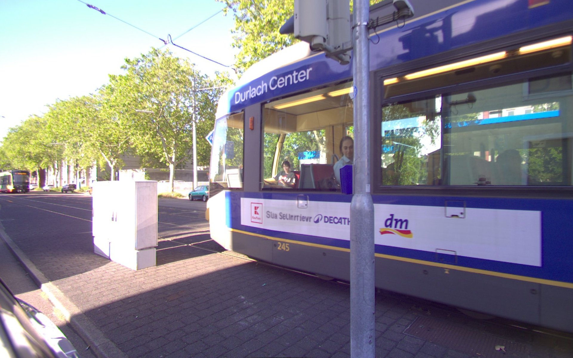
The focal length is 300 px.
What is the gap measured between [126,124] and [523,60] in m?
33.6

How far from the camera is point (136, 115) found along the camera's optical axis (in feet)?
94.5

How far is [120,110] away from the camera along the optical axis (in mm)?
27966

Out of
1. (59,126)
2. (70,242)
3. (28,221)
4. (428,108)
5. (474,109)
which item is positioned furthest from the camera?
(59,126)

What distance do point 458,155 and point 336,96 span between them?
4.72ft

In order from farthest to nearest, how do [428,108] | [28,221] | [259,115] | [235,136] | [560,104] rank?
[28,221] → [259,115] → [235,136] → [428,108] → [560,104]

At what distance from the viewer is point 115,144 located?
4146 centimetres

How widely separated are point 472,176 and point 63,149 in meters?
72.3

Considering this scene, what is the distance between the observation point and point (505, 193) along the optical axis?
2.38m

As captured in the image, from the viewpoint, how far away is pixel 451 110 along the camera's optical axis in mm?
2662

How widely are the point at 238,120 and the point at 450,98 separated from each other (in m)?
2.97

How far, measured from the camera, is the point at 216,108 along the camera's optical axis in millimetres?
5221

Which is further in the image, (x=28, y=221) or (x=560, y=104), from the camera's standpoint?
(x=28, y=221)

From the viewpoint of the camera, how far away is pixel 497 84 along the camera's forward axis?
4.29m

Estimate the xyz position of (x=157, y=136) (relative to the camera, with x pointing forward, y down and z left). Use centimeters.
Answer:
(3664, -493, 1537)

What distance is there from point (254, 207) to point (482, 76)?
3.02m

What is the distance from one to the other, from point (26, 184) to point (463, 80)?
57058mm

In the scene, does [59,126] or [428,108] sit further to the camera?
[59,126]

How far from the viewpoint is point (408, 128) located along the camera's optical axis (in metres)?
5.30

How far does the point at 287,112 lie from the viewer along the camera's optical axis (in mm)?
6728

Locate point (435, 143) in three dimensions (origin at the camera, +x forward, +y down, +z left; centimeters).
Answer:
(272, -31, -141)

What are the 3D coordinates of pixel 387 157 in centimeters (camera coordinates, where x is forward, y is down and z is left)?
(302, -21, -107)
